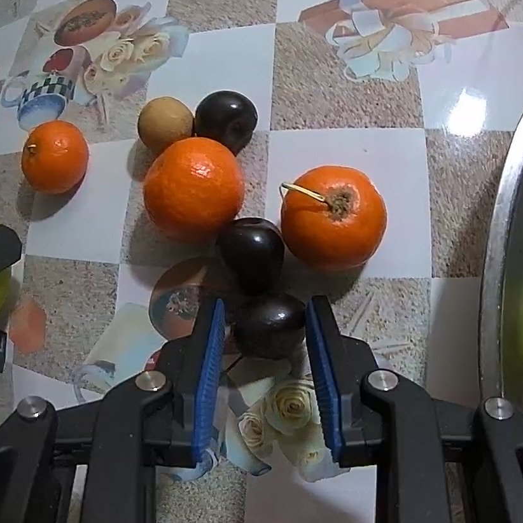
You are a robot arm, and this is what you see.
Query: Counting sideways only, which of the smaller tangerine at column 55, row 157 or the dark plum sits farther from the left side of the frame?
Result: The dark plum
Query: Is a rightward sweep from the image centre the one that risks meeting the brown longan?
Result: No
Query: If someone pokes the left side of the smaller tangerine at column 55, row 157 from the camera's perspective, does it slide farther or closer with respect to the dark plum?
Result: Closer
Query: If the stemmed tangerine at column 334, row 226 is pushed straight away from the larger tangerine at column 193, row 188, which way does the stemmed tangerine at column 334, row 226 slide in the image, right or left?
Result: Right
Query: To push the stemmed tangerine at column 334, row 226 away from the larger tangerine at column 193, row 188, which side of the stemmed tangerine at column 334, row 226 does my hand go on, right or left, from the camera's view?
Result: Left
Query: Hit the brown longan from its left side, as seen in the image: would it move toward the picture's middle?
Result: Yes
